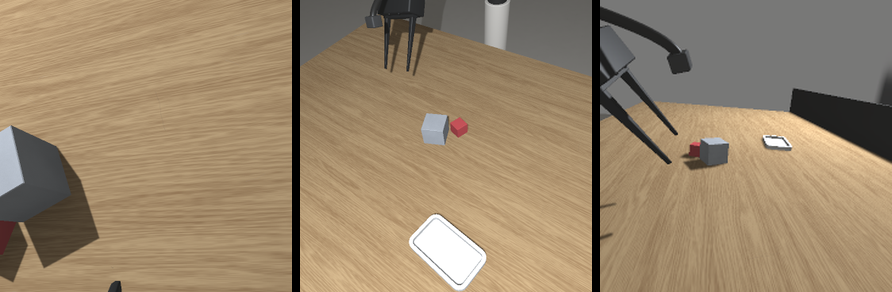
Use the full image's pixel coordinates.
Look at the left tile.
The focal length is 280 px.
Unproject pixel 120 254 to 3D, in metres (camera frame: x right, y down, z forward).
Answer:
(-0.018, 0.080, 0.206)

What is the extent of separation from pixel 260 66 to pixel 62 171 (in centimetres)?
18.5

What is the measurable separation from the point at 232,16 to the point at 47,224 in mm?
235

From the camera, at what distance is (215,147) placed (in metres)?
0.20

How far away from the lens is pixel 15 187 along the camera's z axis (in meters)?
0.20

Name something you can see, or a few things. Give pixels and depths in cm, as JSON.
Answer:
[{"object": "block", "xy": [12, 177], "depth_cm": 20.2}]

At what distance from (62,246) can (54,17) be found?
24.1 cm

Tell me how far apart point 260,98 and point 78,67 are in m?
0.18

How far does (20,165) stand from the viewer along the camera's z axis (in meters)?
0.20

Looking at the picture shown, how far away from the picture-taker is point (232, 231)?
0.586 ft

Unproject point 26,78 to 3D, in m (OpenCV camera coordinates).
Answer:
(-0.120, -0.068, 0.308)

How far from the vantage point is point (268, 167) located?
0.599 feet

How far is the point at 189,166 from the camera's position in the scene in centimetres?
20.6

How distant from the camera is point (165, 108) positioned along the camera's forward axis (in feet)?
0.76

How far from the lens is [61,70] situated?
0.961ft
